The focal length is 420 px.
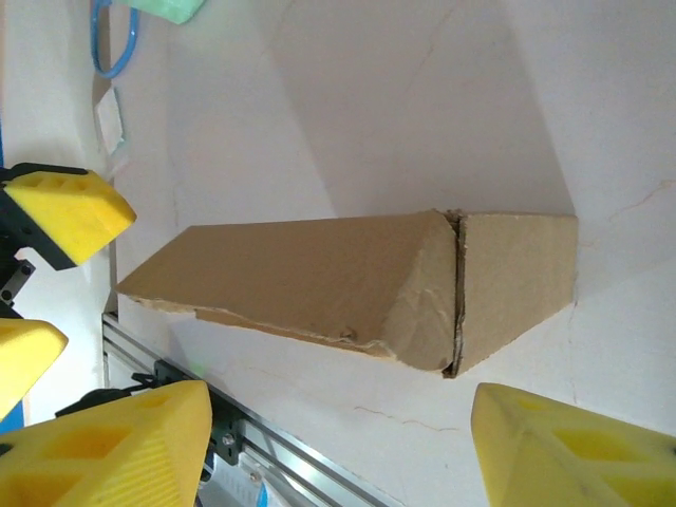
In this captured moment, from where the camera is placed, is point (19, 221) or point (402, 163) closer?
point (19, 221)

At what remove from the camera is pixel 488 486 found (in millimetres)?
87

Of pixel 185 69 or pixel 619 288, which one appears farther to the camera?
pixel 185 69

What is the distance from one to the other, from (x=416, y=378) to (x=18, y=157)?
26.07 inches

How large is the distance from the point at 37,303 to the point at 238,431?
0.430 metres

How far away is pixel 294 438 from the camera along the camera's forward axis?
16.43 inches

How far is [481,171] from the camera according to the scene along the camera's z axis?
0.267 m

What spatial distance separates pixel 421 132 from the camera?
0.292 meters

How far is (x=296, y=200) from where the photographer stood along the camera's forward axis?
1.255 feet

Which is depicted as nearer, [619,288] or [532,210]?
[619,288]

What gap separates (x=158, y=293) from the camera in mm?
171

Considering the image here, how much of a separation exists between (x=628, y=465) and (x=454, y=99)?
25.4cm

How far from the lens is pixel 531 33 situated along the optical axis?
23.9cm

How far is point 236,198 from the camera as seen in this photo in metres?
0.444

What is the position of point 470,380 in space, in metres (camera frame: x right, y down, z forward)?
(0.092, 0.087, 0.284)

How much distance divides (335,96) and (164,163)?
11.89 inches

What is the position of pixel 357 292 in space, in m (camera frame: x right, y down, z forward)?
(0.006, 0.010, 0.112)
